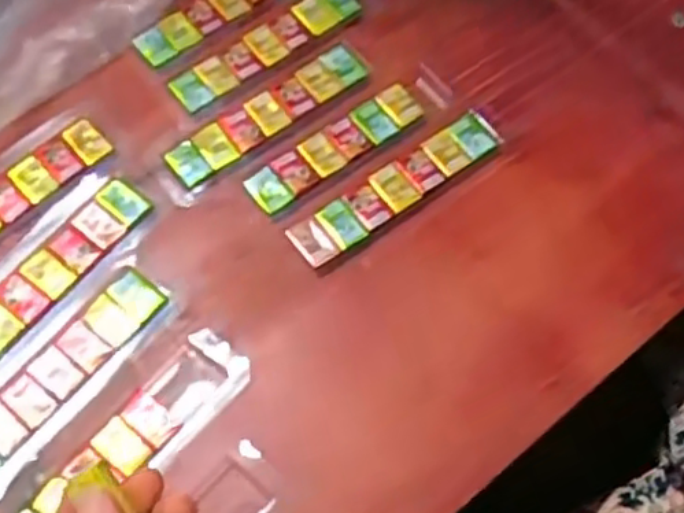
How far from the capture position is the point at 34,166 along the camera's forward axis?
0.45 m

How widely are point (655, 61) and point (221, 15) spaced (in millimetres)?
246

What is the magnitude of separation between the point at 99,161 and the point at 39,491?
17.1 centimetres

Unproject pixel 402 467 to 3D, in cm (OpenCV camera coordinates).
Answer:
(2.7, 9.5, 38.8)

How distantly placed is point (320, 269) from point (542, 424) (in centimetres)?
12.8

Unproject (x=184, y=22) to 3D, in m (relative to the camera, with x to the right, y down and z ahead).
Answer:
(-0.090, -0.134, 0.493)

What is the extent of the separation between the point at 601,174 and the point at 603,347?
9.4cm

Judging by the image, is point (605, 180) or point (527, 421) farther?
point (605, 180)

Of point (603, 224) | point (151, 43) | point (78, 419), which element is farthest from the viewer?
point (151, 43)

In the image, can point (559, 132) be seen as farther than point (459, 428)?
Yes

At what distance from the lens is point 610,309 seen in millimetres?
416

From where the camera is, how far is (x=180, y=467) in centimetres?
38.2

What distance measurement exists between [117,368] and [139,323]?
2.5 cm

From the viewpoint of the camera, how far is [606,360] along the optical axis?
0.41 metres

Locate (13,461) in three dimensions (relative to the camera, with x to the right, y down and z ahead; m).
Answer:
(-0.148, 0.092, 0.386)

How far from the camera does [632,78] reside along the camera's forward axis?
471 millimetres

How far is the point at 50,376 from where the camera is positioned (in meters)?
0.40

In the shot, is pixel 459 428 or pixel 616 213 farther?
pixel 616 213

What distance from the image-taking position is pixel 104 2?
1.669 feet

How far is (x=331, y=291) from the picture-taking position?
424 millimetres

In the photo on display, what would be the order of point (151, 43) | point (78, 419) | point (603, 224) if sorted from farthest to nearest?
point (151, 43), point (603, 224), point (78, 419)

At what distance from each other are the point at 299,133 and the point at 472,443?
0.604ft

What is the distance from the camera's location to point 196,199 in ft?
1.46
